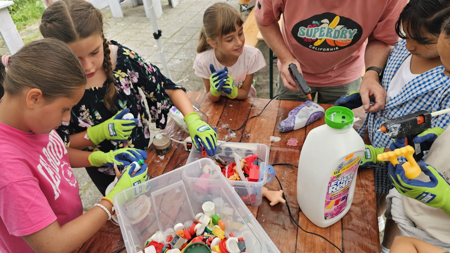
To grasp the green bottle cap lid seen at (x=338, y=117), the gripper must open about 67 millimetres.
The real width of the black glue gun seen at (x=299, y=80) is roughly 37 millimetres.
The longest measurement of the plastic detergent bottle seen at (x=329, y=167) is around 303 millimetres.
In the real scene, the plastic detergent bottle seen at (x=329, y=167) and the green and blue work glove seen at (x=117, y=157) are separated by 648 millimetres, point to point.
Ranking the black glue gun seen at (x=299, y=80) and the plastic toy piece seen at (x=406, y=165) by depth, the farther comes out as the black glue gun.
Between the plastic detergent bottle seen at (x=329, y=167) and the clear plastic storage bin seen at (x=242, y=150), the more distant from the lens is the clear plastic storage bin.
